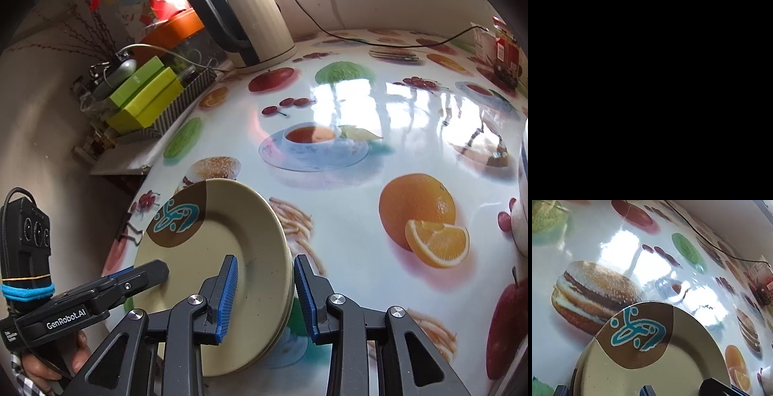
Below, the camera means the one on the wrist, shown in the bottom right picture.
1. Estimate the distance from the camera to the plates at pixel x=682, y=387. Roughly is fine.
~0.15 m
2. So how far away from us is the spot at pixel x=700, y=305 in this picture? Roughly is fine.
~0.28 m
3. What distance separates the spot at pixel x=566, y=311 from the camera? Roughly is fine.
~0.15 m
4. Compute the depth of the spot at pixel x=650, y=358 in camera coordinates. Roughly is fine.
~0.14 m
